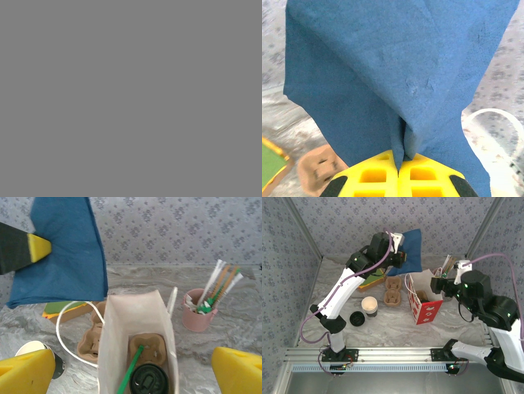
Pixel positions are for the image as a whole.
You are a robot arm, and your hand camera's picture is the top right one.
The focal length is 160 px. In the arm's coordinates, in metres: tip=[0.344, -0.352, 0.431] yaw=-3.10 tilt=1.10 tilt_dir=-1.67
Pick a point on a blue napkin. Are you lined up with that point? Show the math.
Blue napkin: at (385, 73)
Going straight down, the gripper lands at: (397, 159)
Offset right in the picture ≈ -0.018 m
Offset up in the picture ≈ 0.013 m
Picture right, in the arm's axes = (cos(yaw), sin(yaw)) = (cos(-3.10), sin(-3.10)) = (-0.999, -0.042)
Picture up, in the arm's axes = (-sin(yaw), cos(yaw)) = (0.042, -0.999)
Move = offset right · picture right + offset up · picture up = -0.018 · (-0.999, -0.042) + 0.013 · (0.042, -0.999) = (0.019, -0.012) m
Goal = tip + move = (0.344, -0.352) + (0.019, -0.012) = (0.363, -0.364) m
Distance to move = √(0.019² + (-0.012)²) = 0.022 m
Lined up (within 0.02 m)? 0.022 ≥ 0.02, so no
